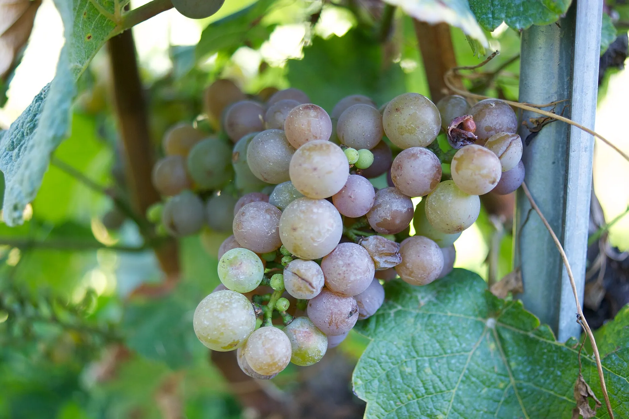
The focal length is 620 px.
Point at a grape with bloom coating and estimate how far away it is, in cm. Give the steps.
Pixel: (224, 320)
Edges: (197, 337), (250, 302)
Size in pixels = sqrt((250 - 197)**2 + (337 - 302)**2) = 64 px
Actual size ~ 1.6 cm
Depth = focal length * actual size / size in pixels = 620 * 1.6 / 64 = 15.5 cm
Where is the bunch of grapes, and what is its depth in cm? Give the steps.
Pixel: (324, 208)
Edges: (171, 233), (516, 128)
Size in pixels = sqrt((516 - 171)**2 + (233 - 128)**2) = 361 px
Actual size ~ 9.7 cm
Depth = focal length * actual size / size in pixels = 620 * 9.7 / 361 = 16.7 cm
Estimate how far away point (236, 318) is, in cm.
15.4
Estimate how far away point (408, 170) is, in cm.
16.5
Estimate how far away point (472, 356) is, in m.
0.19
